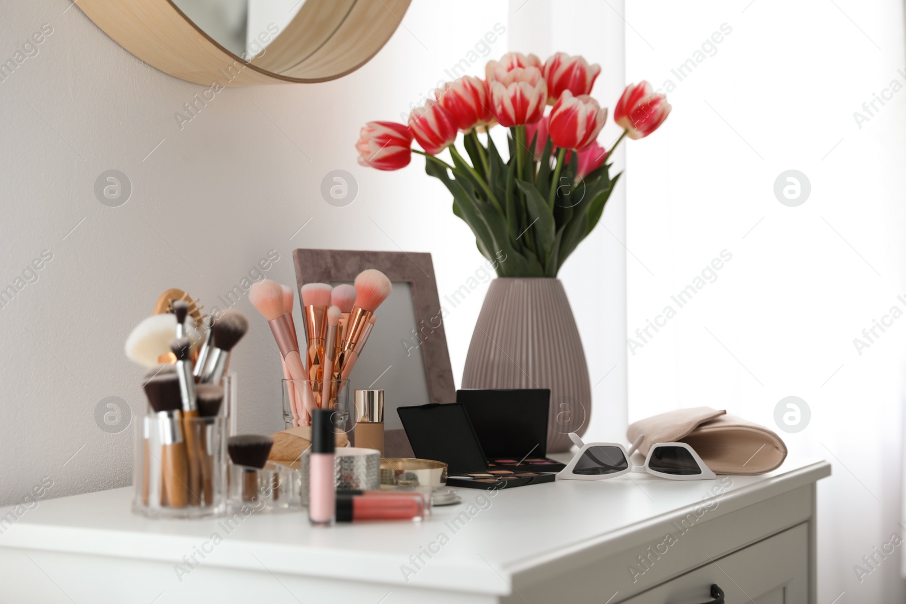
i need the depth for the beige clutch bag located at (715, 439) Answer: About 4.2ft.
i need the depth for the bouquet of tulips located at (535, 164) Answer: About 4.7ft.
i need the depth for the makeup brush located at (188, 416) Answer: About 3.3ft.
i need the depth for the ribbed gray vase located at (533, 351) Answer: About 4.7ft.
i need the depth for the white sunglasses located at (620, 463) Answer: About 4.0ft.
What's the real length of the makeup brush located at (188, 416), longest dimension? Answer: About 0.4ft.
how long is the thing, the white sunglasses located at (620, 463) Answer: About 0.4ft.
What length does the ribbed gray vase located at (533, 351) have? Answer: About 0.7ft.
